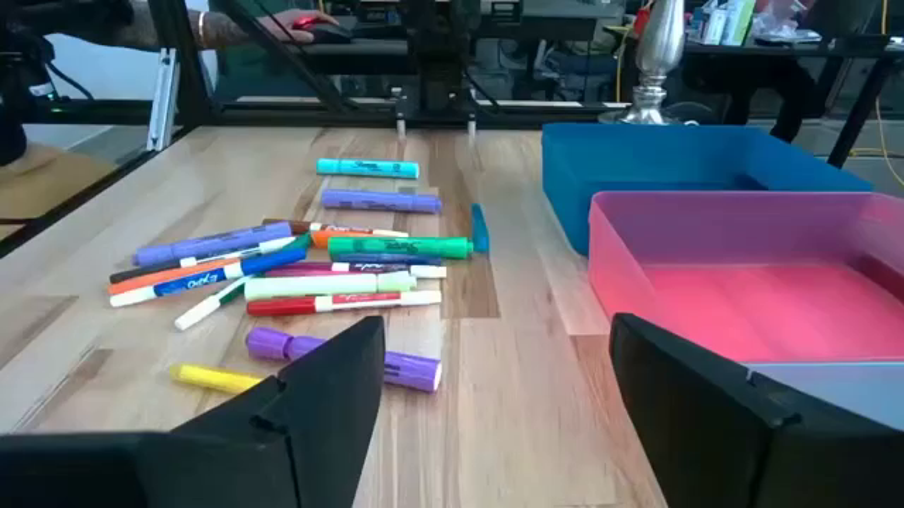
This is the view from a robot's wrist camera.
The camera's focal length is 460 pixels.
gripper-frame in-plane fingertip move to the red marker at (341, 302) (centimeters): left by 9.7, down by 9.2
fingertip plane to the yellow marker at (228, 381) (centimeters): 12.5
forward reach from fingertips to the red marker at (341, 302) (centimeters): 19.8
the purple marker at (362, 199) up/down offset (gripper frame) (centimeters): down by 5.5
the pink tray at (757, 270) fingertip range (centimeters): 37.1
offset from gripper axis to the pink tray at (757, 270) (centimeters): right by 24.3, down by 9.4
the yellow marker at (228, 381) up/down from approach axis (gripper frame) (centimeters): down by 10.7
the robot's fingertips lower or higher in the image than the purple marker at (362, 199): lower
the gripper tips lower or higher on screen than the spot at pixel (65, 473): higher
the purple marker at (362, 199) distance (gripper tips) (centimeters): 37.6
